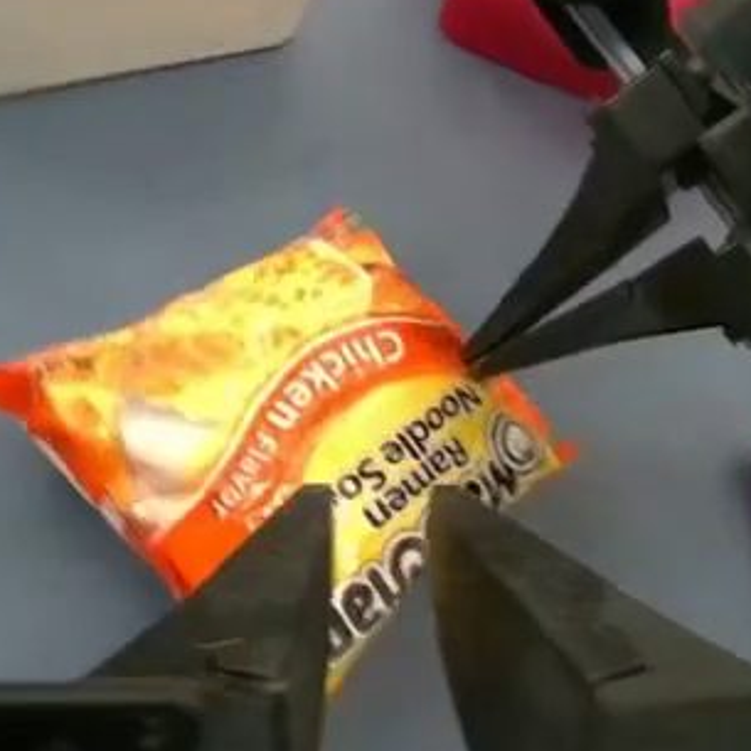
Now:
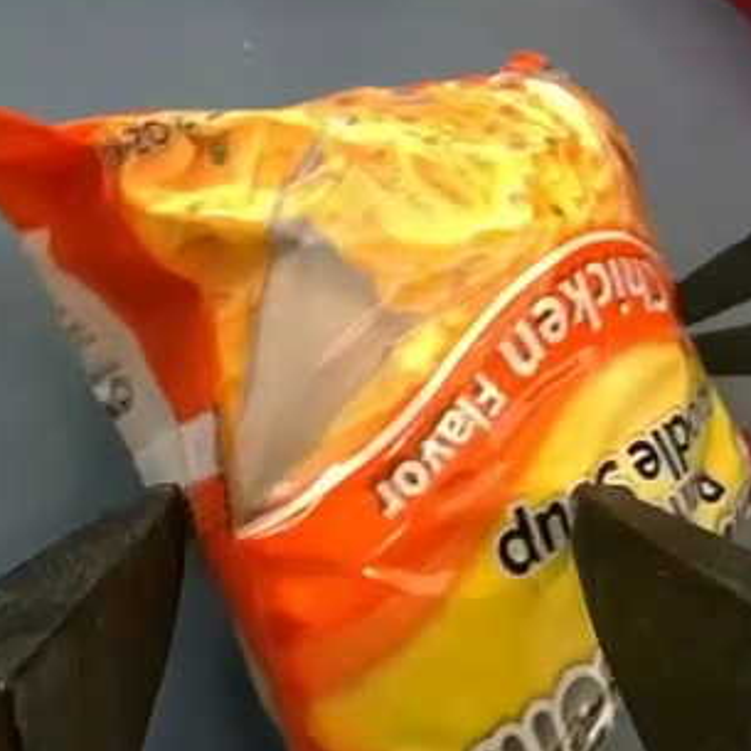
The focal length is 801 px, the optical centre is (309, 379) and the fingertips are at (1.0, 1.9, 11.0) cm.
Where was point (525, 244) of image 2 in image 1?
[274, 360]
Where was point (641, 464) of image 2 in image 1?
[390, 455]
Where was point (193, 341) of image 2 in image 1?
[90, 463]
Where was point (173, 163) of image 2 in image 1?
[66, 376]
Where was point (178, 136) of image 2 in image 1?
[67, 362]
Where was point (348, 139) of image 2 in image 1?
[153, 342]
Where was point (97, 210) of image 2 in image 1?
[38, 406]
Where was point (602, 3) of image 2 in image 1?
[419, 118]
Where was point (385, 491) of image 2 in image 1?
[216, 505]
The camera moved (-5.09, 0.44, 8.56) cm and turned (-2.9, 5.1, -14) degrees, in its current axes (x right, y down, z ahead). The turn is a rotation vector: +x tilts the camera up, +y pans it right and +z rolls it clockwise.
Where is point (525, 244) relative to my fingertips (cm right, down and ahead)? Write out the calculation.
In image 1: (274, 360)
Lens distortion: small
Without the rotation = (274, 360) rotated by (2.9, -5.1, 14) degrees = (213, 303)
Disparity in x = 213 − 525 = -312 px
Pixels from centre = 213 − 309 = -96 px
Depth = (focal length × move right − pixels from centre × move ahead) / disparity = (801 × (-5.09) − (-96) × 8.56) / (-312) = (-4077.09 − (-821.76)) / (-312) = -3255.33 / (-312) = 10.4 cm
Right of the camera = (x − centre x) × depth / focal length = (525 − 309) × 10.4 / 801 = 2.8 cm
Down from the camera = (y − centre y) × depth / focal length = (244 − 379) × 10.4 / 801 = -1.8 cm
Offset = (right, down, depth) − fingertips = (2.8, -1.8, 10.4) − (1.0, 1.9, 11.0) = (1.8, -3.7, -0.6) cm
If I closed now, would that point be between the fingertips? no
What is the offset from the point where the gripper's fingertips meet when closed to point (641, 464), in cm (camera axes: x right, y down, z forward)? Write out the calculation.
In image 1: (390, 455)
Lens distortion: small
Without the rotation = (390, 455) rotated by (2.9, -5.1, 14) degrees = (303, 423)
Disparity in x = 303 − 641 = -338 px
Pixels from centre = 303 − 309 = -6 px
Depth = (focal length × move right − pixels from centre × move ahead) / disparity = (801 × (-5.09) − (-6) × 8.56) / (-338) = (-4077.09 − (-51.36)) / (-338) = -4025.73 / (-338) = 11.9 cm
Right of the camera = (x − centre x) × depth / focal length = (641 − 309) × 11.9 / 801 = 4.9 cm
Down from the camera = (y − centre y) × depth / focal length = (464 − 379) × 11.9 / 801 = 1.3 cm
Offset = (right, down, depth) − fingertips = (4.9, 1.3, 11.9) − (1.0, 1.9, 11.0) = (3.9, -0.6, 0.9) cm
If I closed now, would that point be between the fingertips? maybe
